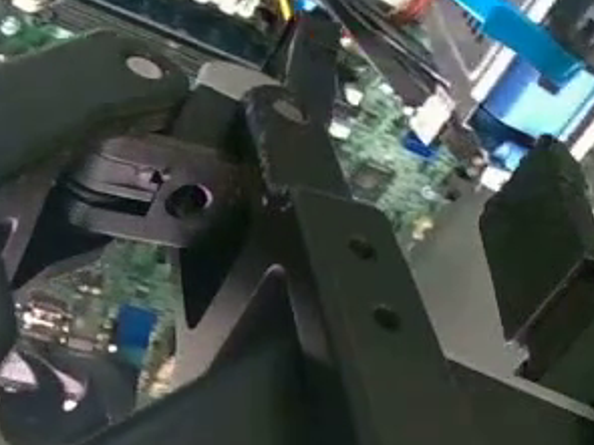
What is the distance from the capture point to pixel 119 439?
67mm

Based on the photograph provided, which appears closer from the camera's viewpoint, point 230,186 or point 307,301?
point 307,301

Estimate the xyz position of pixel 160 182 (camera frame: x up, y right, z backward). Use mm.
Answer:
(5, -17, -102)

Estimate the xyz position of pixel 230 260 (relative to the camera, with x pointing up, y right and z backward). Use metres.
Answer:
(-0.005, -0.009, -0.110)

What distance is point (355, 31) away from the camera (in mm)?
305

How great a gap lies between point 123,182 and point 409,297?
39mm

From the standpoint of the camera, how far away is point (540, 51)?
18.1 cm

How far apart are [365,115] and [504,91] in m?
0.160

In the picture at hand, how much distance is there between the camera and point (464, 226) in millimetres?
413

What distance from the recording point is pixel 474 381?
8.6cm

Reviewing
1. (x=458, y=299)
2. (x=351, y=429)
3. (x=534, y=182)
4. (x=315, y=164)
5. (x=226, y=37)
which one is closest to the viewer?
(x=351, y=429)

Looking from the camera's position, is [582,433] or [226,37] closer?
[582,433]

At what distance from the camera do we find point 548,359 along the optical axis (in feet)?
0.370

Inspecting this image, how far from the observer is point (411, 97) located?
31.6 centimetres

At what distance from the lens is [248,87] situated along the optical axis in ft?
0.380

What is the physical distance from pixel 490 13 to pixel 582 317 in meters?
0.095

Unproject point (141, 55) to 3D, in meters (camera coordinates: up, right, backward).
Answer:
(0.022, -0.020, -0.107)

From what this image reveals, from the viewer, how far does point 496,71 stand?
0.241 m

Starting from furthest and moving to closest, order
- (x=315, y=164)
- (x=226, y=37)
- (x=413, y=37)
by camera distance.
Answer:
(x=226, y=37)
(x=413, y=37)
(x=315, y=164)

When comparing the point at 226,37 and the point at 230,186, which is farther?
the point at 226,37

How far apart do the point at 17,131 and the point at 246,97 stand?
35 mm
